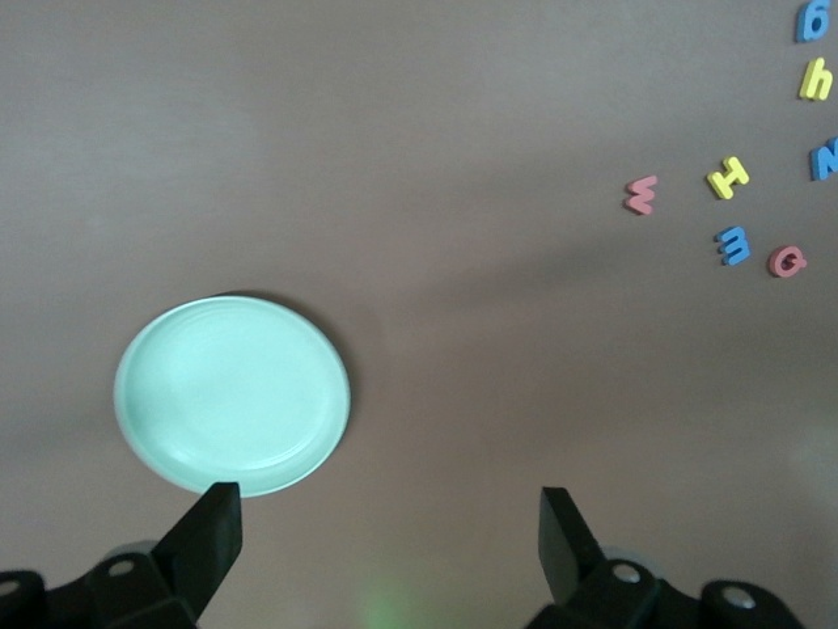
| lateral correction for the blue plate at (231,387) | left |
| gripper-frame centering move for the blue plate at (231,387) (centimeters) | left by 17 / down by 3 |
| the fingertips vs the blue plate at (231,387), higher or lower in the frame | lower |
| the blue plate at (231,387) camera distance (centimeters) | 47 |
